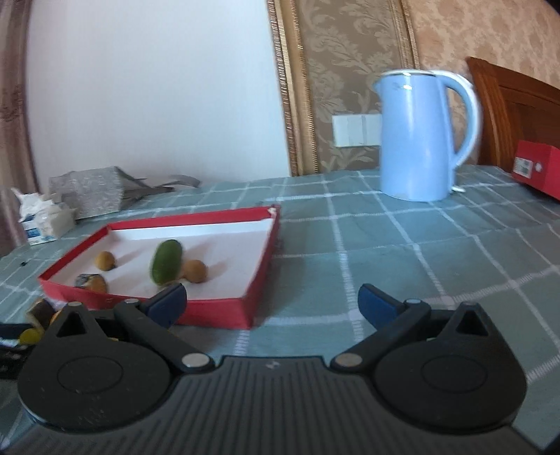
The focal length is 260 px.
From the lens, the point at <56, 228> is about 480 mm away.
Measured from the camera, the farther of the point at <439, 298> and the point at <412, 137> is the point at <412, 137>.
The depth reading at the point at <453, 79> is 308 mm.
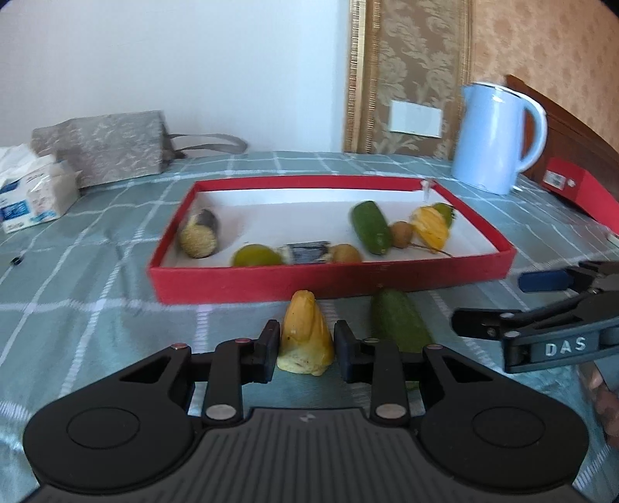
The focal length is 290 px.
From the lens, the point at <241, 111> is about 695 mm away.
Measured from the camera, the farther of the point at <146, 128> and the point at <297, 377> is the point at <146, 128>.
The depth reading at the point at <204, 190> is 331 mm.
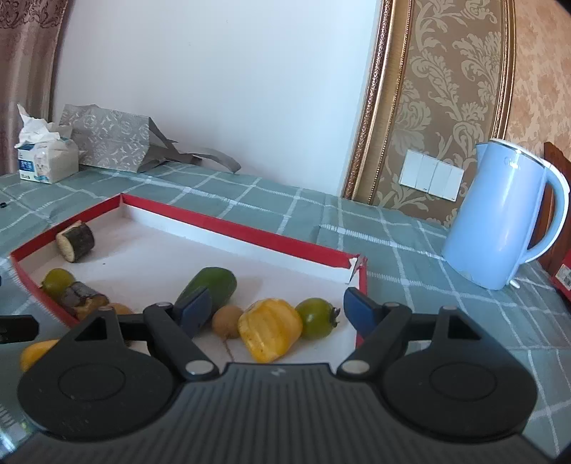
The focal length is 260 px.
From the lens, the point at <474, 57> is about 434 mm away.
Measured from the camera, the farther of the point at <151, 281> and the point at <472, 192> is the point at <472, 192>.
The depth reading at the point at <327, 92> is 639 mm.
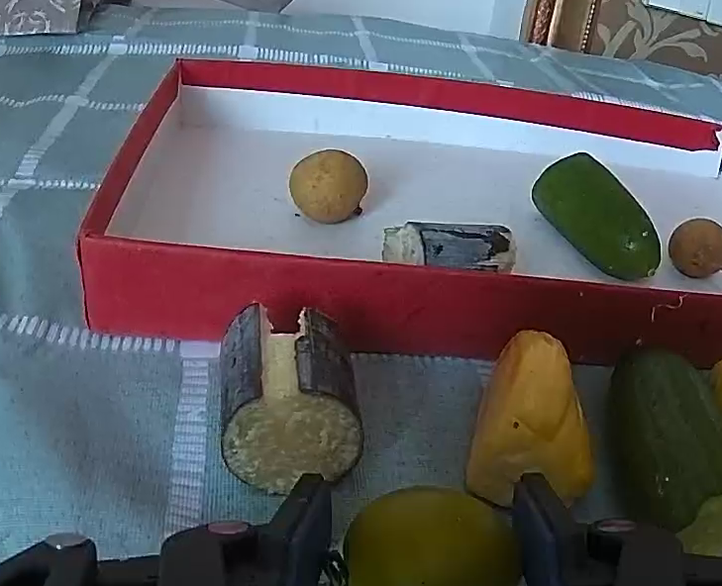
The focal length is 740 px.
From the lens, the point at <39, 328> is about 212 mm away.
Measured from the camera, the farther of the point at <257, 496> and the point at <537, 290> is the point at <537, 290>.
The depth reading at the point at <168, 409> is 195 mm.
